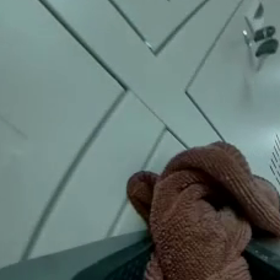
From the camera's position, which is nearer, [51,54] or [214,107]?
[51,54]

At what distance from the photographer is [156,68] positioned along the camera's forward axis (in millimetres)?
107

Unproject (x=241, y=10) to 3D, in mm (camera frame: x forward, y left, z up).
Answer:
(179, -116, 164)

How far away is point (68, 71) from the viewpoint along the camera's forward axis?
0.08 metres

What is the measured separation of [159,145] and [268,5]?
0.38 metres

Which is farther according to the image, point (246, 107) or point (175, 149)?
point (246, 107)

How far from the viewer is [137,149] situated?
99 millimetres

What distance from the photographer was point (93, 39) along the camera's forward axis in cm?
8.6

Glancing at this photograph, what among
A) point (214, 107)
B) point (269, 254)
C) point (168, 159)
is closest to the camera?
point (269, 254)

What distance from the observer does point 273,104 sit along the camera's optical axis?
22.1 cm

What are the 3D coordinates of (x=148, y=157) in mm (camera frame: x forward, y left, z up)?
(102, -4, -10)

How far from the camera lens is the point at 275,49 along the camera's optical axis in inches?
5.63

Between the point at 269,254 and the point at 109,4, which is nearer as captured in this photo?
the point at 269,254

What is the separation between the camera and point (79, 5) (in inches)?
3.18

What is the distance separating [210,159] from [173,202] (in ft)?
0.09

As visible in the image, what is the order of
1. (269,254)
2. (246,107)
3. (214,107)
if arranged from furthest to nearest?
(246,107), (214,107), (269,254)

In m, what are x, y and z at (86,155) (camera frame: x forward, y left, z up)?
(0.085, 0.024, -0.007)

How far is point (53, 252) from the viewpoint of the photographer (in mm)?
73

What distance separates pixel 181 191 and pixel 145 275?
42 mm

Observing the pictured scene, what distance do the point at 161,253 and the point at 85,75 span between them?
0.282 feet

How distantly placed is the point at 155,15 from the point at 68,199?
115 mm

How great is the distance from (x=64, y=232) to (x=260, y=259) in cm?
8.3

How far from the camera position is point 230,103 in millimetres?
151
